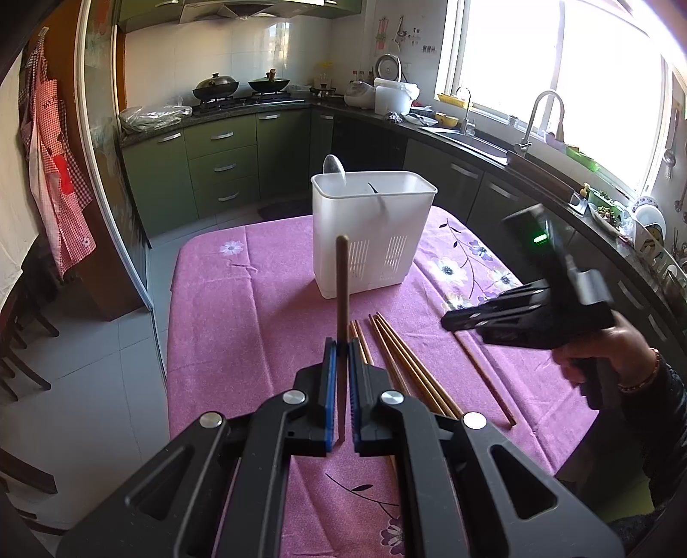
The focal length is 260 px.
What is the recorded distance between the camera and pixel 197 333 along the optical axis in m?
0.301

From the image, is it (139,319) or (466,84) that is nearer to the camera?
(139,319)

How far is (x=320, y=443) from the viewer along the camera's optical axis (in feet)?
0.215

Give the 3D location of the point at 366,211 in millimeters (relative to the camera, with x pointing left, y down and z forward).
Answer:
(-27, -75, 272)

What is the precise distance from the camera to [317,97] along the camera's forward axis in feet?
5.428

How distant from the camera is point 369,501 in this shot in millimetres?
184

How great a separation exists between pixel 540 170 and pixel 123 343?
1.941 meters

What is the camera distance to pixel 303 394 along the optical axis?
79mm

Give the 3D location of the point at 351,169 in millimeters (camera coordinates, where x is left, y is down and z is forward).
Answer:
(-68, -663, 1460)

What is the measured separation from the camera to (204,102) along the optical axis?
1309mm

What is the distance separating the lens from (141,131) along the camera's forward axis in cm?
101.7

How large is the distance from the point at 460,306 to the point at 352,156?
129.2 cm

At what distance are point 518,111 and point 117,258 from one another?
221.1 centimetres

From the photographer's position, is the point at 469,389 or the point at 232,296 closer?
the point at 469,389

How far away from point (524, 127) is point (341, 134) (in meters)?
1.089

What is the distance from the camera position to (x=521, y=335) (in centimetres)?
16.2

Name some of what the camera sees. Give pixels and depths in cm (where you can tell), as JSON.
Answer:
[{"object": "white slotted utensil holder", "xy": [372, 232], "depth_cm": 29.8}, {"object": "brown chopstick", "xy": [342, 292]}, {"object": "table", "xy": [241, 301], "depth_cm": 34.6}, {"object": "sink", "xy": [468, 137], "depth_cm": 113.9}, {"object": "spoon", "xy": [334, 165], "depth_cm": 29.0}]

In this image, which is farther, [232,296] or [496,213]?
[496,213]
